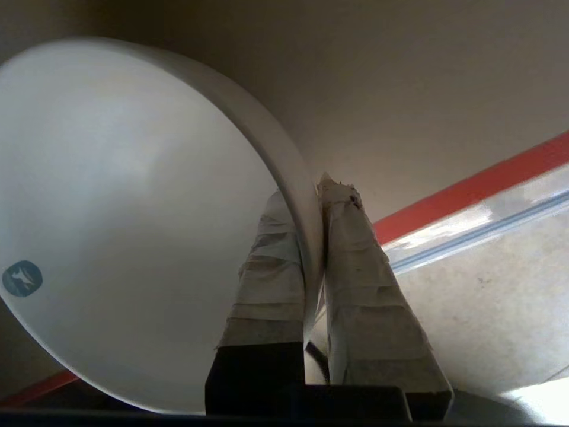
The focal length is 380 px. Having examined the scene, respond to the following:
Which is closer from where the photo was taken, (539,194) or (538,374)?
(539,194)

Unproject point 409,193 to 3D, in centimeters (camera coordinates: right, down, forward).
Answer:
(4.6, -0.7, 13.9)

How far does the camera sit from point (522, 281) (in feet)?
1.927

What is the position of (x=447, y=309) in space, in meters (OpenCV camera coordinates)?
(0.277, 0.164, 0.648)

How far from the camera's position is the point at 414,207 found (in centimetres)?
14.0

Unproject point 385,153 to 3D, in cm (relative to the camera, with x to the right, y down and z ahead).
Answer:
(3.7, -2.2, 14.1)

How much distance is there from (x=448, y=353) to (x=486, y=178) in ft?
2.103

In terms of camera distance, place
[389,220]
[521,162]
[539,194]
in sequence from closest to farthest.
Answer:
[521,162] → [389,220] → [539,194]

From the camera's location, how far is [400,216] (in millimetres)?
143

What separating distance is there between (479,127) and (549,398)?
2.304 ft

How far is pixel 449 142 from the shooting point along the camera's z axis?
5.08 inches

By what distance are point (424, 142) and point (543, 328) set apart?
0.618 meters

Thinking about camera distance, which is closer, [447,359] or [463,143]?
[463,143]

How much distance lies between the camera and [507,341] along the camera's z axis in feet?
2.042

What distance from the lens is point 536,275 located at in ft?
1.893

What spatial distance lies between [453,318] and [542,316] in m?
0.129

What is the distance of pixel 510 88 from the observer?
4.84 inches

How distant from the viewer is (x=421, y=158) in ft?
0.440

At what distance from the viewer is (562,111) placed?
0.117 m

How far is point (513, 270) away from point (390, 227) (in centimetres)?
54.7

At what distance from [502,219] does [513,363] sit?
0.455m

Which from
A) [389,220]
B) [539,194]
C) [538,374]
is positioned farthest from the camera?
[538,374]
